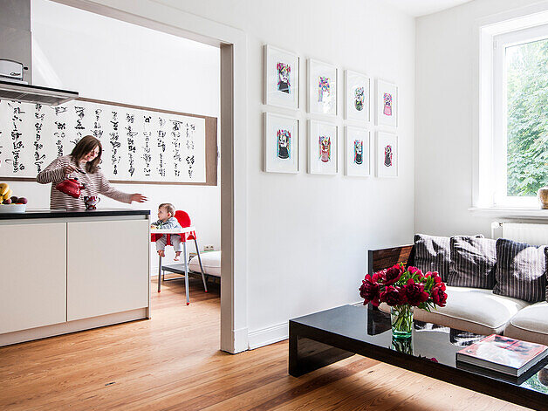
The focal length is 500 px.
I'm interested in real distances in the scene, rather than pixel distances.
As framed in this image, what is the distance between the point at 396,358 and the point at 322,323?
623mm

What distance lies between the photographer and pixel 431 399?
8.02 feet

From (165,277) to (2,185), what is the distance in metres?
2.58

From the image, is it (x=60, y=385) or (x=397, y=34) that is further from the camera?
(x=397, y=34)

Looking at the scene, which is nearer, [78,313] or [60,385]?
[60,385]

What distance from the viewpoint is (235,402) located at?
2.54m

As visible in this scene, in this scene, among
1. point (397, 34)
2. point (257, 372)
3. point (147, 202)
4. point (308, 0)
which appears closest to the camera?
point (257, 372)

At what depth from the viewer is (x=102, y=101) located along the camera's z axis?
570cm

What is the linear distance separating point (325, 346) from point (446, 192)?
2.11m

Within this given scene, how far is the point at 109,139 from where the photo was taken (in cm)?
576

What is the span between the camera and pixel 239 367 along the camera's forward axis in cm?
303

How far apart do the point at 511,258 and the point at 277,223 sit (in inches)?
64.5

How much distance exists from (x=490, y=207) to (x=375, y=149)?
1.09 meters

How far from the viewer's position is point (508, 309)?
2861mm

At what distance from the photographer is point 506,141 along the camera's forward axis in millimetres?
4013

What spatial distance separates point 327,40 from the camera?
12.4ft

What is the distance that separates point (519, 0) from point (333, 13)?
1.53 meters

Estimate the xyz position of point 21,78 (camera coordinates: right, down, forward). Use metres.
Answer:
(-2.03, -1.05, 4.40)

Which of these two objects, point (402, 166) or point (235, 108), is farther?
point (402, 166)

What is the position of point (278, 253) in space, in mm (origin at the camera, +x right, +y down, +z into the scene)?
(51, 331, 3522)

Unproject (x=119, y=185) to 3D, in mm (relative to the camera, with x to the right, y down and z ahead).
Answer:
(-1675, -237, 5871)

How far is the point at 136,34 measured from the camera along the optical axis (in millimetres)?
5642

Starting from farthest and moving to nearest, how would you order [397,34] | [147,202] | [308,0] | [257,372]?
[147,202], [397,34], [308,0], [257,372]
